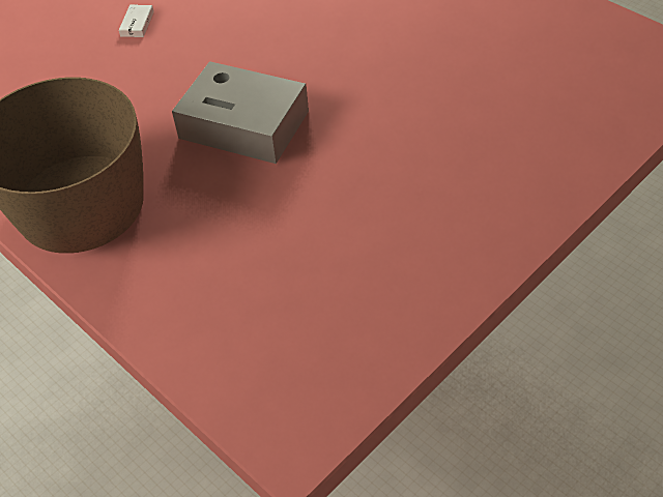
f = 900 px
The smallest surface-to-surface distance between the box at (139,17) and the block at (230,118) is 140 mm.
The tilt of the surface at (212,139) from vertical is 0°.
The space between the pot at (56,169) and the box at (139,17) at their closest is 207 mm.
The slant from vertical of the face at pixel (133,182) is 9°.
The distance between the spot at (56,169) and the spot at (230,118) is 194 mm.
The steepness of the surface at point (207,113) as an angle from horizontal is 1°.
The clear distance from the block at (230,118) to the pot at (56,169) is 57 mm.
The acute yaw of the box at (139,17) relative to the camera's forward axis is 11°.
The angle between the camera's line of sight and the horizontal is 50°.
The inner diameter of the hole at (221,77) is 18 mm.
